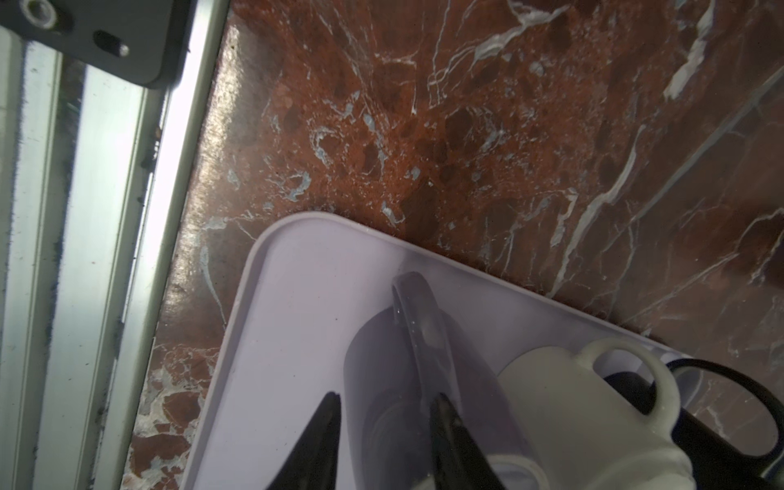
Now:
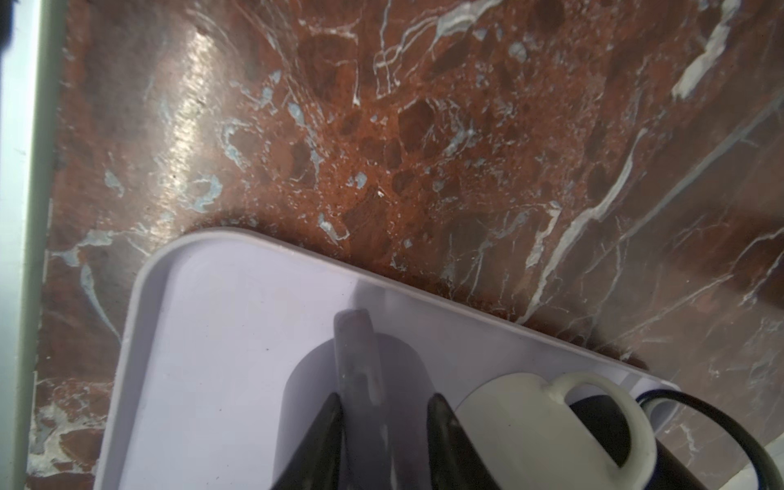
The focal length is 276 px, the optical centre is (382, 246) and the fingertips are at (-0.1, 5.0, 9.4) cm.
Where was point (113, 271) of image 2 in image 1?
[223, 251]
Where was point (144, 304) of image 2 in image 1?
[252, 273]
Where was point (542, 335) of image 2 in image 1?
[569, 307]
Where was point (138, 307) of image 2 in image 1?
[249, 275]
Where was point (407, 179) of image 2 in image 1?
[451, 171]
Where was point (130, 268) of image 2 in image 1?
[235, 248]
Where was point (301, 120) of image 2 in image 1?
[372, 127]
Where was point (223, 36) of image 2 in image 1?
[321, 67]
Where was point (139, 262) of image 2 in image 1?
[245, 242]
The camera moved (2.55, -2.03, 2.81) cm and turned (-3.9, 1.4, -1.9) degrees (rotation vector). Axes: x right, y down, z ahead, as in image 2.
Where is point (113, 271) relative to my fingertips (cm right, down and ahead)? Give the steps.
Match in image 1: (223, 251)
Lens distortion: small
Without the rotation = (223, 251) rotated by (3.9, -1.4, 1.9) degrees = (214, 227)
Shift in x = 214 − 113 = 101 px
Pixels from centre = 214 − 382 = -168 px
Depth = (focal length × move right − pixels from centre × move ahead) ÷ shift = (276 × 2.55 − (-168) × 2.81) ÷ 101 = (703.8 − (-472.08)) ÷ 101 = 1175.88 ÷ 101 = 11.6 cm
Right of the camera = (x − centre x) × depth ÷ focal length = (113 − 382) × 11.6 ÷ 276 = -11.3 cm
Down from the camera = (y − centre y) × depth ÷ focal length = (271 − 246) × 11.6 ÷ 276 = 1.1 cm
Offset = (right, down, depth) − fingertips = (-11.3, 1.1, 11.6) − (-0.1, 5.0, 9.4) = (-11.2, -3.9, 2.2) cm
Would closing now pinch that exact spot? no
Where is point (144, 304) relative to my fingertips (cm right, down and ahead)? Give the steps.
Match in image 1: (252, 273)
Lens distortion: small
Without the rotation = (252, 273) rotated by (3.9, -1.4, 1.9) degrees = (244, 250)
Shift in x = 244 − 144 = 100 px
Pixels from centre = 244 − 382 = -138 px
Depth = (focal length × move right − pixels from centre × move ahead) ÷ shift = (276 × 2.55 − (-138) × 2.81) ÷ 100 = (703.8 − (-387.78)) ÷ 100 = 1091.58 ÷ 100 = 10.9 cm
Right of the camera ≈ -9.4 cm
Down from the camera ≈ 2.1 cm
Offset = (right, down, depth) − fingertips = (-9.4, 2.1, 10.9) − (-0.1, 5.0, 9.4) = (-9.3, -2.9, 1.5) cm
Would closing now pinch that exact spot? no
